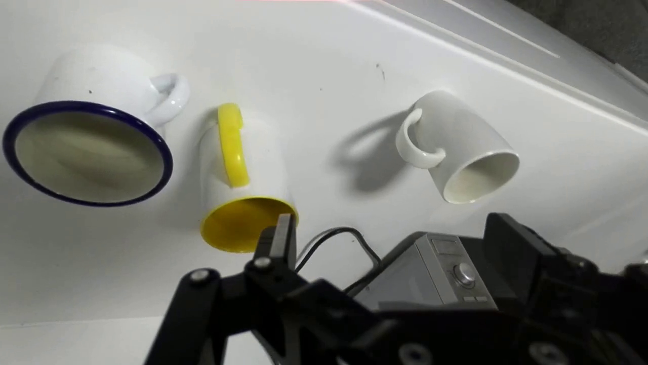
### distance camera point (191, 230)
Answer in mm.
431

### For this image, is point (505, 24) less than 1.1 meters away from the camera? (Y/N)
Y.

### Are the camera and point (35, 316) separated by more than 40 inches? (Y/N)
N.

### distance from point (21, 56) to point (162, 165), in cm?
12.1

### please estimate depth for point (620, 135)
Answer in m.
0.491

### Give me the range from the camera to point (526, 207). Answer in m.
0.593

